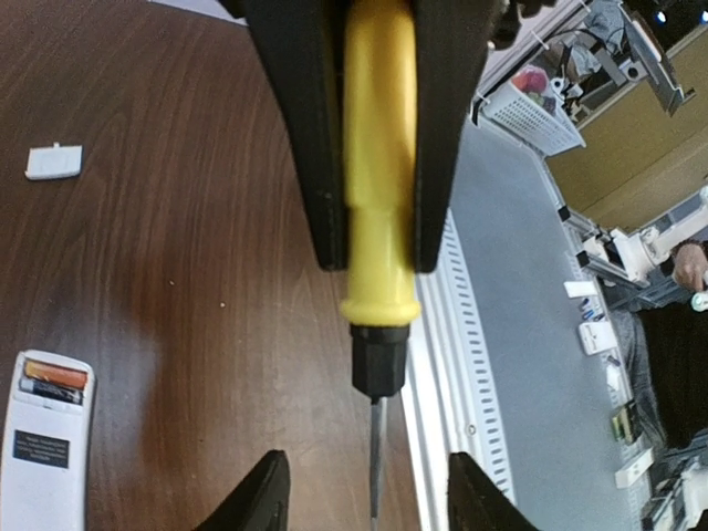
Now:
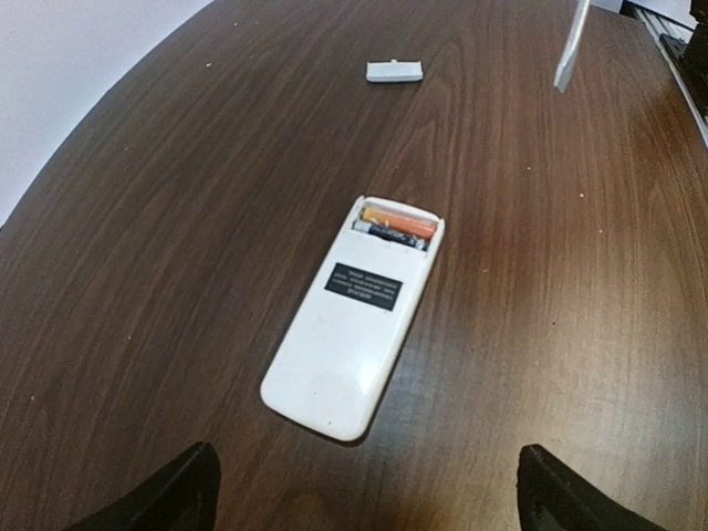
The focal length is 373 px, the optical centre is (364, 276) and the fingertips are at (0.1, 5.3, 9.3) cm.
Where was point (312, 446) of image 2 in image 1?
out of view
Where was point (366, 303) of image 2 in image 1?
[47, 465]
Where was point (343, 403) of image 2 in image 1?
out of view
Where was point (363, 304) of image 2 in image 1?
[45, 466]
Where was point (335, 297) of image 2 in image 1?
[23, 463]
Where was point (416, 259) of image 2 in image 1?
[75, 415]
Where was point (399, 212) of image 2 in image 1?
[54, 365]
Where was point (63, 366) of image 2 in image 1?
out of view
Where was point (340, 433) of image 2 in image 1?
out of view
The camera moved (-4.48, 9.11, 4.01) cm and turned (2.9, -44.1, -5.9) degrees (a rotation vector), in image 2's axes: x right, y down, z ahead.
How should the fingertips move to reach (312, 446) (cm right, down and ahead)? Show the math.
Match in image 1: out of view, so can't triangulate
Depth by eye ≈ 16.9 cm
Right of the camera ≈ -2.5 cm
Down from the camera ≈ 8.3 cm
Offset = (right, down, depth) − fingertips = (-2.5, 8.3, 16.9) − (0.1, 5.3, 9.3) = (-2.6, 3.0, 7.6) cm
Is that point where the fingertips would close? no
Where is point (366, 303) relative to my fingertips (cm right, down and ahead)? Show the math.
Match in image 1: (47, 465)
Lens distortion: too large to triangulate
Depth by eye ≈ 18.3 cm
Right of the camera = (x − centre x) × depth / focal length = (366 − 364) × 18.3 / 373 = 0.1 cm
Down from the camera = (y − centre y) × depth / focal length = (303 − 276) × 18.3 / 373 = 1.3 cm
Offset = (right, down, depth) − fingertips = (0.1, 1.3, 18.3) − (0.1, 5.3, 9.3) = (0.0, -4.0, 9.0) cm
Is that point where the fingertips would close? no
